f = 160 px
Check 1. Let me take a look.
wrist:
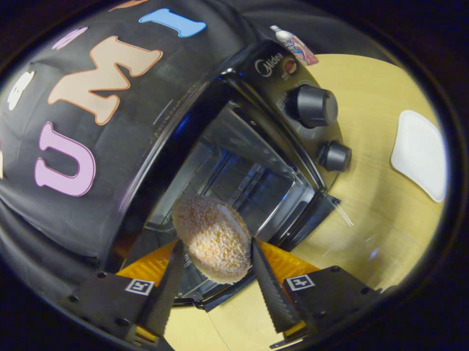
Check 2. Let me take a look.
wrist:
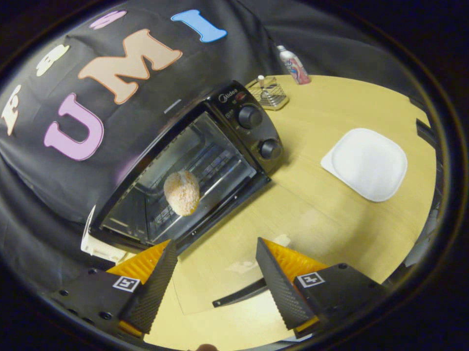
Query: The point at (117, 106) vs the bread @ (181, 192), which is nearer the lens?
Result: the bread @ (181, 192)
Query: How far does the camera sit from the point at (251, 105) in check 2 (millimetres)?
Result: 187 mm
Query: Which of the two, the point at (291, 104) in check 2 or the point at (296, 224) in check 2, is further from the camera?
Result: the point at (291, 104) in check 2
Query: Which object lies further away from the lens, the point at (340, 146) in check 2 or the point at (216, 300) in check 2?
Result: the point at (340, 146) in check 2
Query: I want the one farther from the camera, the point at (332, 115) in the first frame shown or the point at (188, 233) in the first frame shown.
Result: the point at (188, 233) in the first frame shown
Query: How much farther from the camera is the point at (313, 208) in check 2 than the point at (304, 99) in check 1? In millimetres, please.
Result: 138 mm
